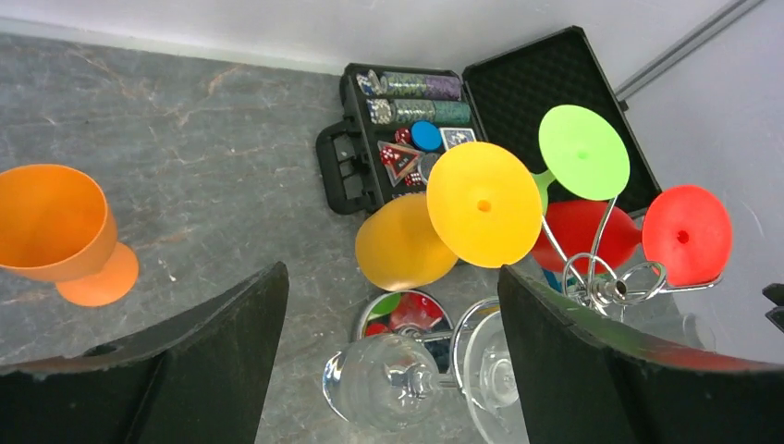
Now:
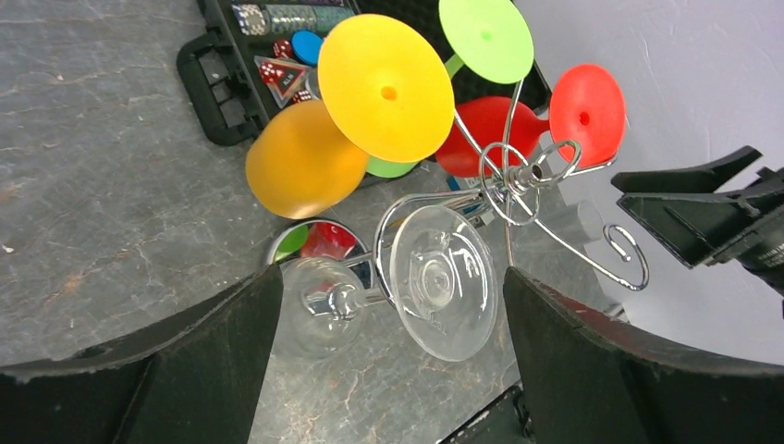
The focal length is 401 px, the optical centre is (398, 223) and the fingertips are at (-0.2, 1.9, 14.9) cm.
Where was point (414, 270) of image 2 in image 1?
[486, 365]
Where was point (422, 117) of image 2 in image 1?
[511, 229]
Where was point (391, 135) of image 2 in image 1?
[481, 242]
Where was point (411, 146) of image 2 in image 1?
[498, 254]
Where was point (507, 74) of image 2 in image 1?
[598, 191]
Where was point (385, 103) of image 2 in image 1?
[480, 214]
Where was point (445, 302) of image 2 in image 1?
[511, 401]
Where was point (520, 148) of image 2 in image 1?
[608, 260]
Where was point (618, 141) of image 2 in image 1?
[723, 261]
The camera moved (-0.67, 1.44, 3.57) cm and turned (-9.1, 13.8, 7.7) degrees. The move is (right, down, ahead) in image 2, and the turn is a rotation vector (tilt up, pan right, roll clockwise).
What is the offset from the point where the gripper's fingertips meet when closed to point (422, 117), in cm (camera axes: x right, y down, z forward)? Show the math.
In image 1: (511, 229)
Lens distortion: small
Corrected for the turn = (511, 229) rotated by (9.1, -13.8, -7.7) degrees = (408, 157)
Disparity in y = 157 − 117 = 40 px
Pixels from centre = 157 − 223 = -66 px
Depth = (focal length × move down − pixels from centre × move ahead) ÷ disparity = (401 × 1.44 − (-66) × 3.57) ÷ 40 = (577.44 − (-235.62)) ÷ 40 = 813.06 ÷ 40 = 20.3 cm
Right of the camera = (x − centre x) × depth ÷ focal length = (422 − 398) × 20.3 ÷ 401 = 1.2 cm
Down from the camera = (y − centre y) × depth ÷ focal length = (117 − 223) × 20.3 ÷ 401 = -5.4 cm
From the fingertips = (right, down, depth) − fingertips = (1.2, -5.4, 20.3) − (-0.2, 1.9, 14.9) = (1.4, -7.3, 5.4) cm
Between the fingers? no
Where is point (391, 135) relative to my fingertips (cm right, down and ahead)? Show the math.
In image 1: (481, 242)
Lens distortion: small
Corrected for the turn = (481, 242) rotated by (9.1, -13.8, -7.7) degrees = (381, 174)
Disparity in y = 174 − 135 = 39 px
Pixels from centre = 174 − 223 = -49 px
Depth = (focal length × move down − pixels from centre × move ahead) ÷ disparity = (401 × 1.44 − (-49) × 3.57) ÷ 39 = (577.44 − (-174.93)) ÷ 39 = 752.37 ÷ 39 = 19.3 cm
Right of the camera = (x − centre x) × depth ÷ focal length = (391 − 398) × 19.3 ÷ 401 = -0.3 cm
Down from the camera = (y − centre y) × depth ÷ focal length = (135 − 223) × 19.3 ÷ 401 = -4.2 cm
From the fingertips = (right, down, depth) − fingertips = (-0.3, -4.2, 19.3) − (-0.2, 1.9, 14.9) = (-0.1, -6.1, 4.4) cm
Between the fingers? no
